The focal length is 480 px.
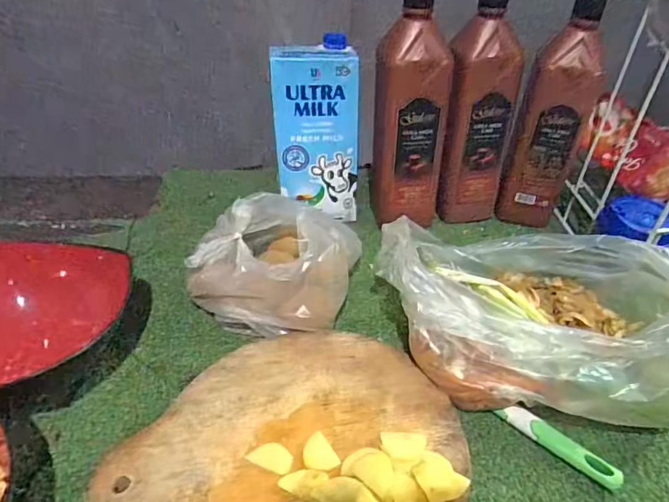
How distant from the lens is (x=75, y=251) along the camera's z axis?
0.51 metres

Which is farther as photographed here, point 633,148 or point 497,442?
point 633,148

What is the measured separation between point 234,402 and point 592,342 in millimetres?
298

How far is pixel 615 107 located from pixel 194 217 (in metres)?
0.54

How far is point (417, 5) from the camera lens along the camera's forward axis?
485mm

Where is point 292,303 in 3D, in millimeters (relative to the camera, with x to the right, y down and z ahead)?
(-38, 50, 452)

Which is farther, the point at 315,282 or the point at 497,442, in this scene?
the point at 315,282

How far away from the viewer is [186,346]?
0.47 meters

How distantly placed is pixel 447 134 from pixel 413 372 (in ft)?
0.96

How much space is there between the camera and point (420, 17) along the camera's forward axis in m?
0.49

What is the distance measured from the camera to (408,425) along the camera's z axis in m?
0.37

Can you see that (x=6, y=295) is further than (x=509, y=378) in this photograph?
Yes

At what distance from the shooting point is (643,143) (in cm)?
51.3

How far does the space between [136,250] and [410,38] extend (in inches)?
15.19

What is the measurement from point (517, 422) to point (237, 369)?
24.6 cm

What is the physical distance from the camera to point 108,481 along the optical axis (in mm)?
347

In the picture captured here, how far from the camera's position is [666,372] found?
0.35 meters

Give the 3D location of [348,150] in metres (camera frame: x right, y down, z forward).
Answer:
(0.018, -0.115, 0.569)

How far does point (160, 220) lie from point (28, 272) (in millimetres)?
171

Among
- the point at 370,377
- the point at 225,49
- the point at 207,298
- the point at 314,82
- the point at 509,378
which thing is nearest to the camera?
the point at 509,378

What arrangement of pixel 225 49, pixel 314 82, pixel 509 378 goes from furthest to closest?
pixel 225 49, pixel 314 82, pixel 509 378

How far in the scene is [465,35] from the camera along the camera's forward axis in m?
0.53

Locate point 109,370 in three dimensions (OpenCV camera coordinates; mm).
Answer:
(-205, 111, 452)
